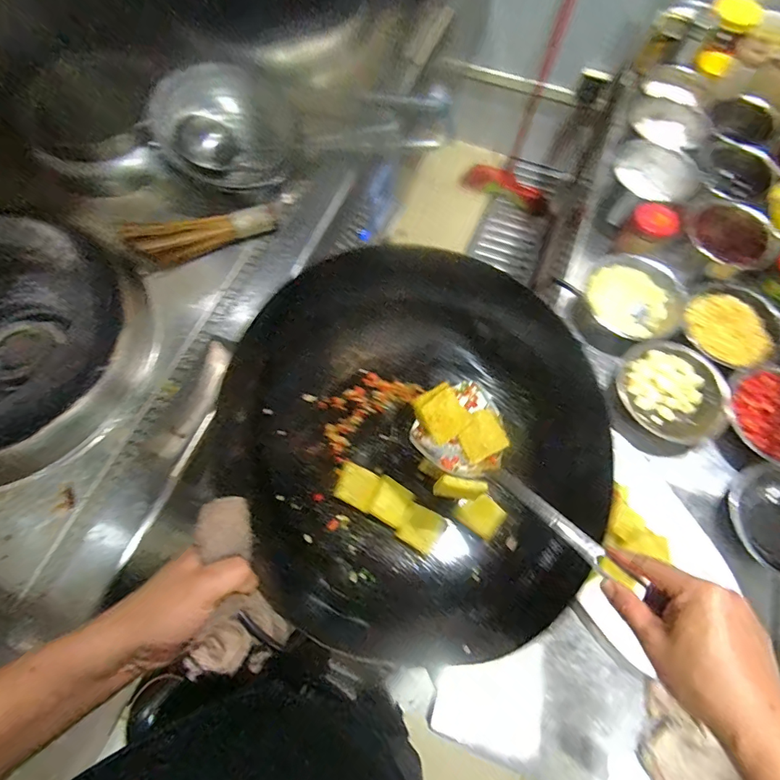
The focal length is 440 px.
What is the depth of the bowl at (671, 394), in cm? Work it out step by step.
Opposite edges: (613, 390), (730, 390)
True size across the view ≈ 18.7 cm
Size in the image = 730 − 613 = 117 px
Depth = focal length × true size / size in the image = 440 × 18.7 / 117 = 70.3 cm
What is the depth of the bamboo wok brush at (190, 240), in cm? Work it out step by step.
Opposite edges: (121, 241), (280, 217)
True size across the view ≈ 30.7 cm
Size in the image = √((280 − 121)² + (241 − 217)²) = 161 px
Depth = focal length × true size / size in the image = 440 × 30.7 / 161 = 83.9 cm
